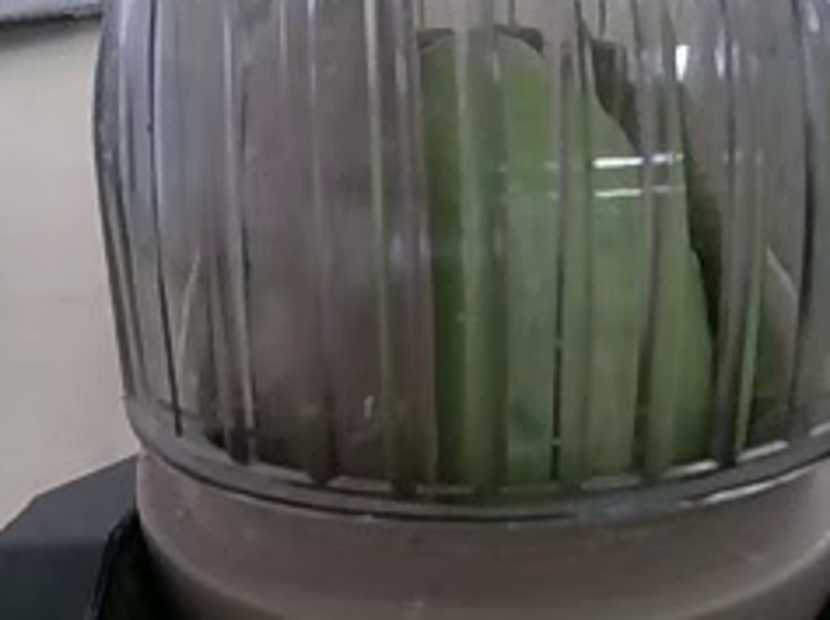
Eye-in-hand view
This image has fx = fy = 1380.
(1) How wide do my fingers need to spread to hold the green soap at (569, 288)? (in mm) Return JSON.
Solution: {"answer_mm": 12}
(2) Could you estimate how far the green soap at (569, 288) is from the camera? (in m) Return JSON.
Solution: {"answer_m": 0.063}
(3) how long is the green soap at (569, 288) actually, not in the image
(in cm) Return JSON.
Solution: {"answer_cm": 1.9}
